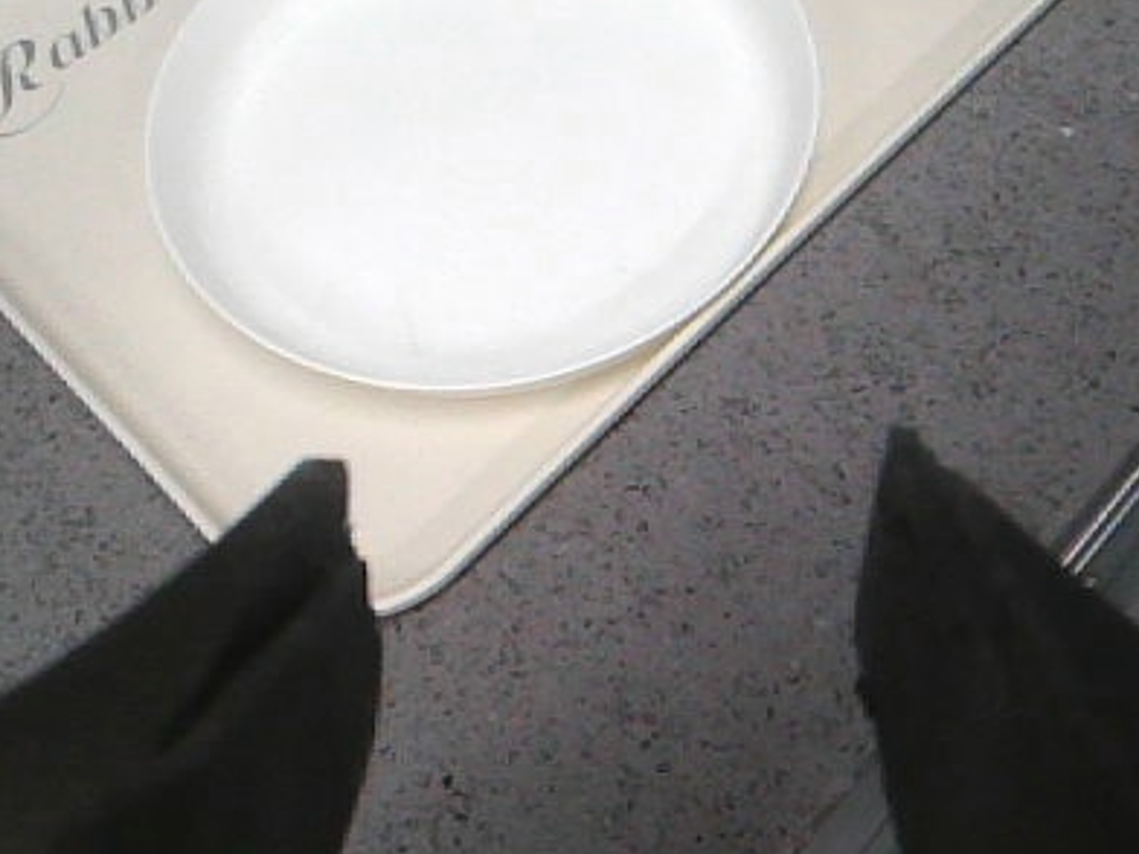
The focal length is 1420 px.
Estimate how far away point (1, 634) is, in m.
0.34
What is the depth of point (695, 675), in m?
0.32
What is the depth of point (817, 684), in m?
0.32
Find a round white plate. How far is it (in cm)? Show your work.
Pixel: (483, 123)
Opposite edges: (149, 124), (815, 124)
Size in the image = 815 - 149 = 666 px
Physical size: about 18.2 cm
Distance = focal length * physical size / size in the image = 1420 * 18.2 / 666 = 38.8 cm
